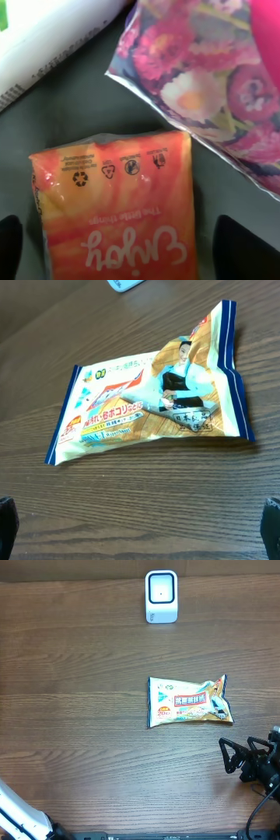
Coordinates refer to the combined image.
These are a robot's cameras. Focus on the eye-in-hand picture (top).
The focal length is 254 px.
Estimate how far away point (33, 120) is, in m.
0.11
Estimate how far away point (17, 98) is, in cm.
10.6
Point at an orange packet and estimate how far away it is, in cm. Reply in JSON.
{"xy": [113, 203], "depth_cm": 8.5}
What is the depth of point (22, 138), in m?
0.11
